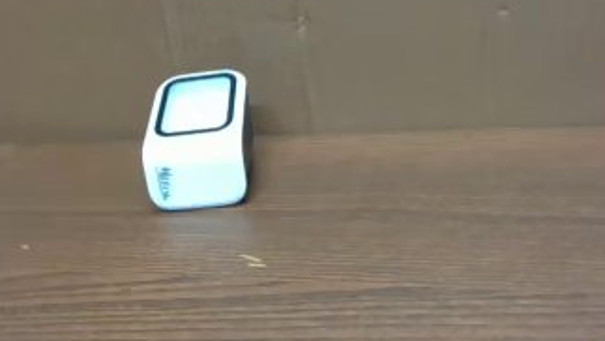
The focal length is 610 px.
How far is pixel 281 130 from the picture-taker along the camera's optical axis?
66.9cm

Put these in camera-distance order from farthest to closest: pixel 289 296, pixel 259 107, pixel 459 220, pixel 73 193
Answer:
1. pixel 259 107
2. pixel 73 193
3. pixel 459 220
4. pixel 289 296

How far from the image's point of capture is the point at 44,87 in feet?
2.39

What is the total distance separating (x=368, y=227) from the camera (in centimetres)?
47.7

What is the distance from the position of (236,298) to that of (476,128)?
31.8 centimetres

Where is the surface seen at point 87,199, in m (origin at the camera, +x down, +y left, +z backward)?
(0.029, 0.211, -0.588)

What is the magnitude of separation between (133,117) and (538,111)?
0.44 m

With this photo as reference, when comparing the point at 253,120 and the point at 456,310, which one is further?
the point at 253,120

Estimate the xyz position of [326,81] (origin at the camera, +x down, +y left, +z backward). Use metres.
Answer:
(-0.092, -0.025, -0.630)

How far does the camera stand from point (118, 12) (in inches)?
25.75

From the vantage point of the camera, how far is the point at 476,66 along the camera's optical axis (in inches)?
22.96

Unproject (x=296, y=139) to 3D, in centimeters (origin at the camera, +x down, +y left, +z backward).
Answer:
(-3.3, 0.7, -64.4)

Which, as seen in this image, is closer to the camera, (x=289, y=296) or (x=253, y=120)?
(x=289, y=296)

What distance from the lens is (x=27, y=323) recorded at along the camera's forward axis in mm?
425

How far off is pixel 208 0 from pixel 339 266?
330 millimetres

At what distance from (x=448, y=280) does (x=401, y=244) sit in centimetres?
5.2

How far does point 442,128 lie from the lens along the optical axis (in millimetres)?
620

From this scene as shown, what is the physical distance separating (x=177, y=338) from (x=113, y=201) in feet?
0.74

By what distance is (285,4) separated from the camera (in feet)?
1.98

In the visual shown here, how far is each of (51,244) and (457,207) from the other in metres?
0.34

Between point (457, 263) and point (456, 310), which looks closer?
point (456, 310)

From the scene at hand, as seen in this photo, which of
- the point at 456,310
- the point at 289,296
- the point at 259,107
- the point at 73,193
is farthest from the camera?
the point at 259,107

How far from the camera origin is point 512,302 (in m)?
0.38
